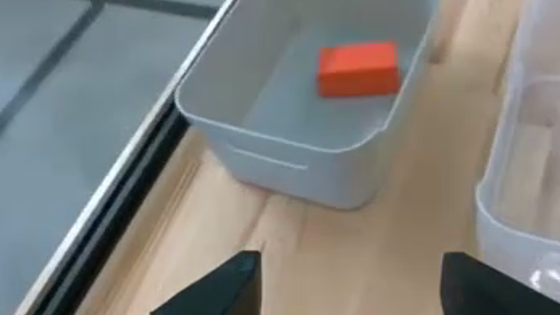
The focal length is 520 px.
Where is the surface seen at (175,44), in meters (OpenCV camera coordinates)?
(-0.360, -0.389, 1.866)

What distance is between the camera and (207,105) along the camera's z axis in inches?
15.14

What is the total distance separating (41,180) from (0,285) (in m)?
0.34

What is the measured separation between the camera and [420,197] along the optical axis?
1.187 ft

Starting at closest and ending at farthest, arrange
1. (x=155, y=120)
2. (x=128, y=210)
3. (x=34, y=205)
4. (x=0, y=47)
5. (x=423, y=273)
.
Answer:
(x=423, y=273)
(x=128, y=210)
(x=155, y=120)
(x=34, y=205)
(x=0, y=47)

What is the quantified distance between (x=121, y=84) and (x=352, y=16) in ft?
4.81

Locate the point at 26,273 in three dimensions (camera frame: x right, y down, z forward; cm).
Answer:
(-68.7, 31.8, 144.4)

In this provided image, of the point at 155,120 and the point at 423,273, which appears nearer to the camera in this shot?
the point at 423,273

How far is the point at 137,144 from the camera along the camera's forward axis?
1.399 feet

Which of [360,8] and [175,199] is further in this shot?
[360,8]

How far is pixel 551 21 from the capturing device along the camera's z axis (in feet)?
1.19

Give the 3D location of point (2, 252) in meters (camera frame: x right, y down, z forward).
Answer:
(-0.780, 0.271, 1.505)

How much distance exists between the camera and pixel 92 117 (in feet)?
5.71

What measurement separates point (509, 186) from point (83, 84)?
172.7 cm

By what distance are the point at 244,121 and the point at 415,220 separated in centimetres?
16.2

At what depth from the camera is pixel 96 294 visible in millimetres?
371

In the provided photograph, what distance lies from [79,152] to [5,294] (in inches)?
18.30

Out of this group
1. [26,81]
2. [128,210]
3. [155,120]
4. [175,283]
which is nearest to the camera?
[175,283]

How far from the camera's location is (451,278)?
0.10m

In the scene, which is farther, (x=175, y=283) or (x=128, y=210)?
(x=128, y=210)

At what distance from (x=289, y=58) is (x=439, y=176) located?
0.17 m

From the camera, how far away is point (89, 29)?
2.02m

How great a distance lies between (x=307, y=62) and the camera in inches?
18.04
